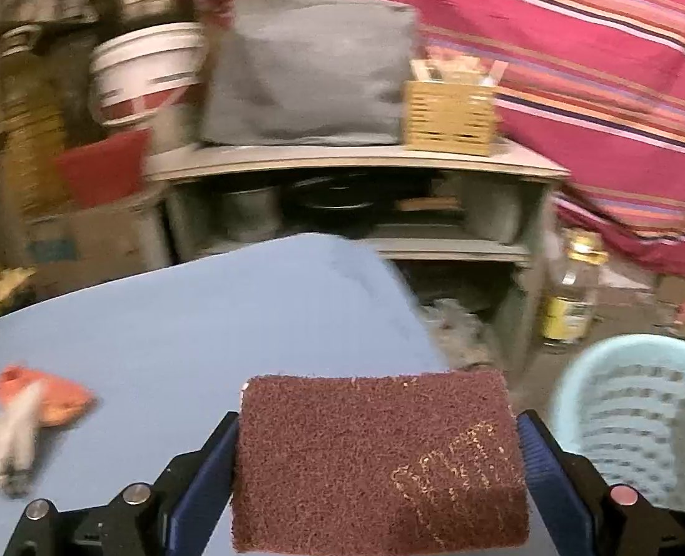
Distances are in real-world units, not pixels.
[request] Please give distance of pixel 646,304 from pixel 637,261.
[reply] 9 in.
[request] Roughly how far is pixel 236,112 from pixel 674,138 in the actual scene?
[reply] 51 in.
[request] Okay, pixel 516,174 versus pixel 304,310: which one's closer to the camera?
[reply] Pixel 304,310.
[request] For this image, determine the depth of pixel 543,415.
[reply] 31 in.
